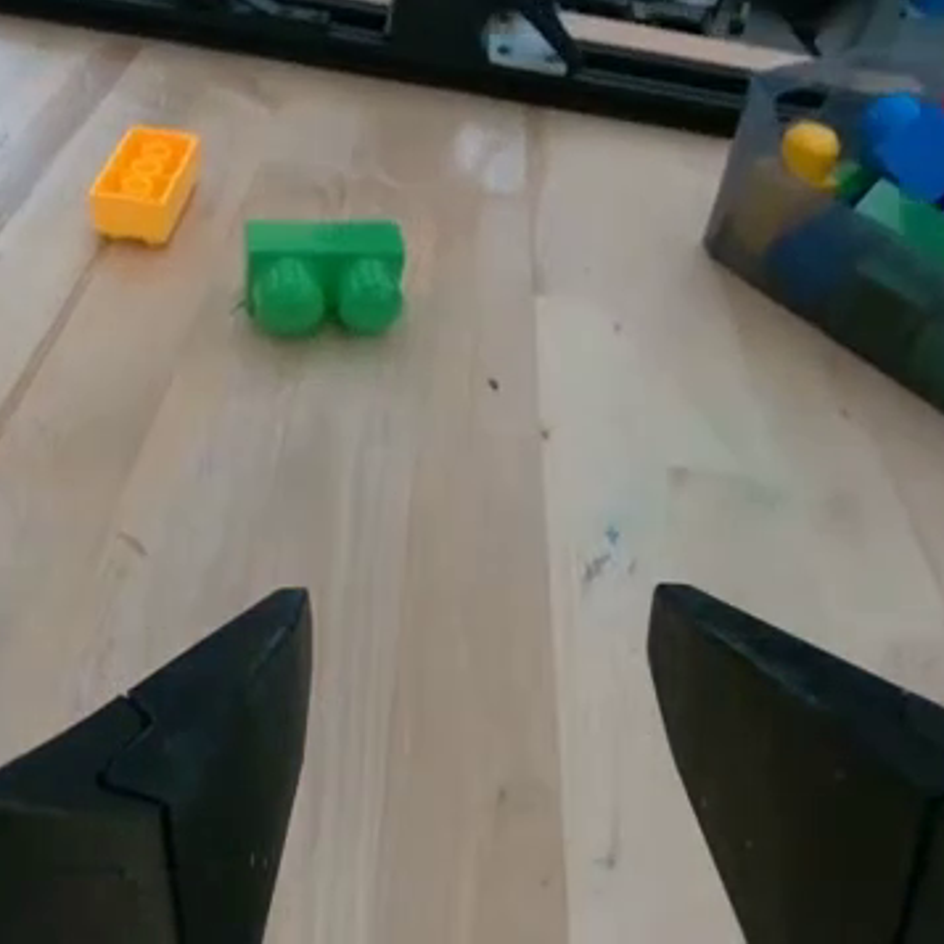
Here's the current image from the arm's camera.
If a grasp were aimed at the exact centre of this view, on which side of the green block at (323, 265) would the gripper close, left or right?
=> Right
In a list sorted by increasing x-coordinate, would an object exactly at the image centre come after or before the green block at (323, 265)?
=> After
From the wrist camera's view, which side of the orange block at (146, 178) faces toward the gripper: left or right?
=> Right
If I nudge the orange block at (146, 178) horizontally to increase its separation from the gripper, does it move left or right?
=> Left
